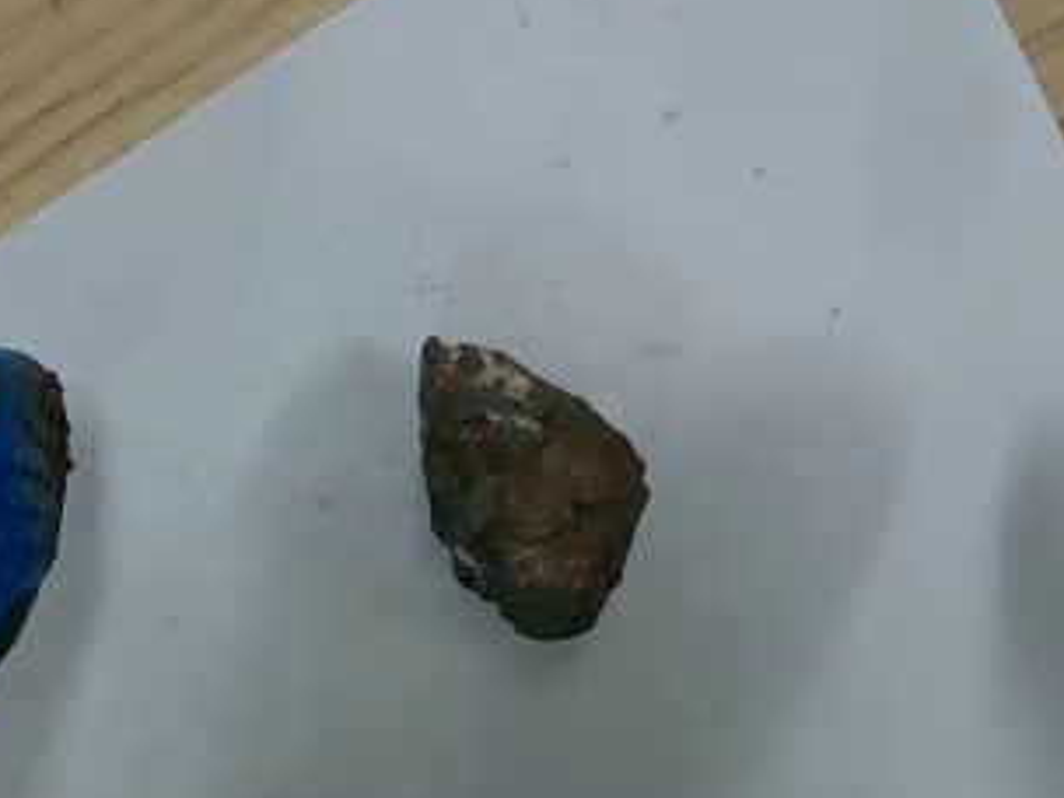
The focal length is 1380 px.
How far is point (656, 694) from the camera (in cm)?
13.8
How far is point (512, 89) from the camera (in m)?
0.124
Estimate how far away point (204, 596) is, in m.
0.131
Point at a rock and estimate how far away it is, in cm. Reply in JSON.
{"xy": [530, 484], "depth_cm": 11.1}
